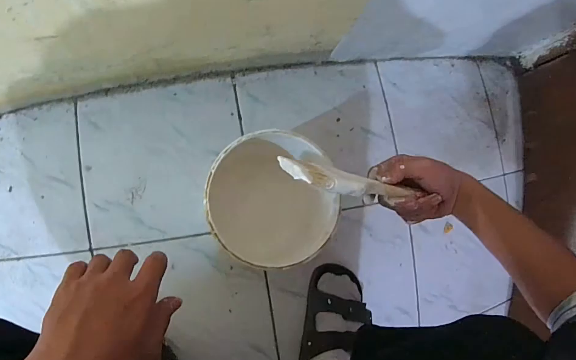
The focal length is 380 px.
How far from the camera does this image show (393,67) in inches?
30.15

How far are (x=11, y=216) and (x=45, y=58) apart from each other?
0.324 metres

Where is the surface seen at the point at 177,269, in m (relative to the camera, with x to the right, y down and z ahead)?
(-0.190, 0.156, 0.618)

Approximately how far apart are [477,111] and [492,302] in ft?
1.449

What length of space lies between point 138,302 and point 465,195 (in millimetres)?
375

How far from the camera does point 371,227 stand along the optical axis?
71.0 cm

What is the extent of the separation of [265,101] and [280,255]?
0.923 ft

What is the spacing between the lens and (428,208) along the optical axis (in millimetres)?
419

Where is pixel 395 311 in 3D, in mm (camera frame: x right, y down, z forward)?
(226, 265, 711)

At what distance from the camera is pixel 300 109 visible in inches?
27.31

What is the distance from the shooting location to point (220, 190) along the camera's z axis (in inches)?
24.73

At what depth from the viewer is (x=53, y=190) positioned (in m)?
0.582

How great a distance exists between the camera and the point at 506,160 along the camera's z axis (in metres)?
0.807

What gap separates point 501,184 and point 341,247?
1.492 feet

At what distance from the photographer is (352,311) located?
2.081ft

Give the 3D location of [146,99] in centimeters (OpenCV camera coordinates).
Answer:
(-25.4, -14.7, 63.4)

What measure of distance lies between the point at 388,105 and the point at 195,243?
1.526 feet

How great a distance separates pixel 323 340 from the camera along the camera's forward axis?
23.87 inches
